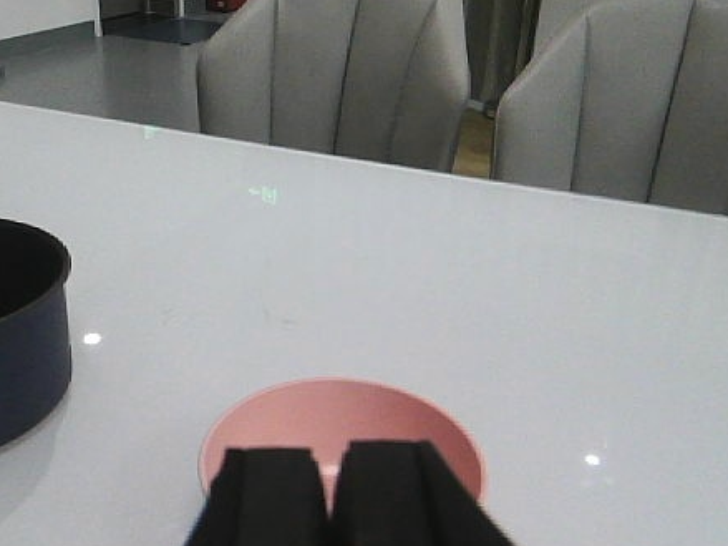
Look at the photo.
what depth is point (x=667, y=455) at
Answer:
~50.2 cm
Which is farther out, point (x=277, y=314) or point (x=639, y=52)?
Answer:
point (x=639, y=52)
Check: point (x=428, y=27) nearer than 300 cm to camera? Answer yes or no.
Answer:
yes
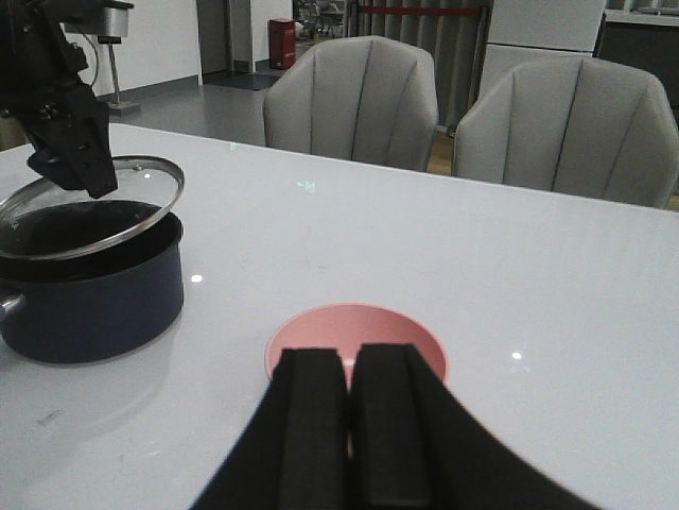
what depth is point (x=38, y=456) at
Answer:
~36.4 cm
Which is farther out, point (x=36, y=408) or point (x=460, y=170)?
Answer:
point (x=460, y=170)
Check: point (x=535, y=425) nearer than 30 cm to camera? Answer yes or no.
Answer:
no
